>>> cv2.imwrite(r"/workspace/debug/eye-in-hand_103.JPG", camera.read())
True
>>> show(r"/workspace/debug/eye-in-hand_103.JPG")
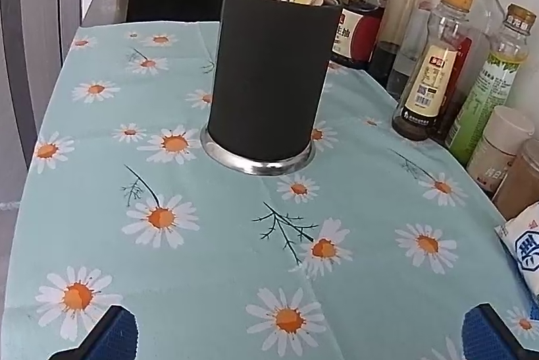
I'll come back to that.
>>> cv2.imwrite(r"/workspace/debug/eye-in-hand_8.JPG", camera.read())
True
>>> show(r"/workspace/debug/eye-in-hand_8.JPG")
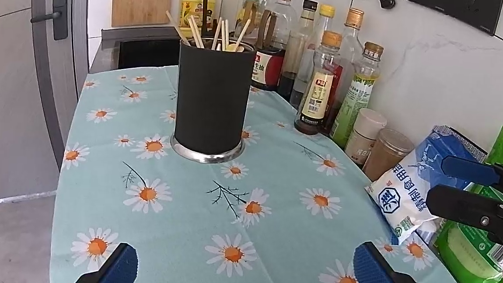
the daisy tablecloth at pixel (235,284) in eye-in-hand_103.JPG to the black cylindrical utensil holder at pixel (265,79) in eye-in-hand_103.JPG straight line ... 17 cm
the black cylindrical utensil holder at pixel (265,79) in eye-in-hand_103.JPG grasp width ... 10 cm
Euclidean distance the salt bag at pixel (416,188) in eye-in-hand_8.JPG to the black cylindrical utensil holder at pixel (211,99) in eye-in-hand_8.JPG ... 32 cm
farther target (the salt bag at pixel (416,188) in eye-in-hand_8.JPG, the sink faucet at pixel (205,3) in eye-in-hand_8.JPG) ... The sink faucet
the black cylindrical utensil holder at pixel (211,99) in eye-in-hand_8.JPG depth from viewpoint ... 35 cm
